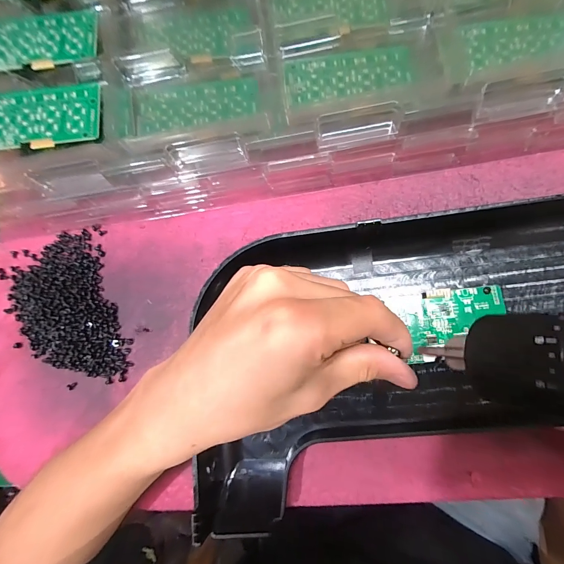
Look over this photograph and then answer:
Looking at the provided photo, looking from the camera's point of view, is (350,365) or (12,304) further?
(12,304)

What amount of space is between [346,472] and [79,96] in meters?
0.333

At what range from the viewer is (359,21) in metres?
0.246

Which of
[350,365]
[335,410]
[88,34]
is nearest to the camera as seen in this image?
[350,365]

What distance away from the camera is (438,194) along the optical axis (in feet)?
0.813

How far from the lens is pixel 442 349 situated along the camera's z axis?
221mm

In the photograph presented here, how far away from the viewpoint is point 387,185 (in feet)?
0.834

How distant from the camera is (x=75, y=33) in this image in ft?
0.816

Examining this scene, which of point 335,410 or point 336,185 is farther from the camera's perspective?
point 336,185

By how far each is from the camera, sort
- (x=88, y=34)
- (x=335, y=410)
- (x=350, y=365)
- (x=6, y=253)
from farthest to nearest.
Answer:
1. (x=6, y=253)
2. (x=88, y=34)
3. (x=335, y=410)
4. (x=350, y=365)

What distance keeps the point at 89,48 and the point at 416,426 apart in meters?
0.370

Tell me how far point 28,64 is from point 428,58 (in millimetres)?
303

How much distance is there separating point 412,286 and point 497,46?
7.02 inches

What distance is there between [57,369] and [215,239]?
167 millimetres

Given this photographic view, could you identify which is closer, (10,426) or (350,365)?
(350,365)

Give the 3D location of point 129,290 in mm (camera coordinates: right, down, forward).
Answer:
(-127, 8, 264)

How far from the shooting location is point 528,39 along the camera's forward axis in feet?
0.734

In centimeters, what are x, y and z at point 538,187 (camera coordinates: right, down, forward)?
(19.5, -7.1, 23.9)

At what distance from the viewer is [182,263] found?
0.866ft

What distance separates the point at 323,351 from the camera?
12.0 centimetres

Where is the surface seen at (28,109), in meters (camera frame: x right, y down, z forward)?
(-0.187, -0.127, 0.236)

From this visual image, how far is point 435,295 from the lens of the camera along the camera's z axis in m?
0.230

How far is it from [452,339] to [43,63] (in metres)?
0.370
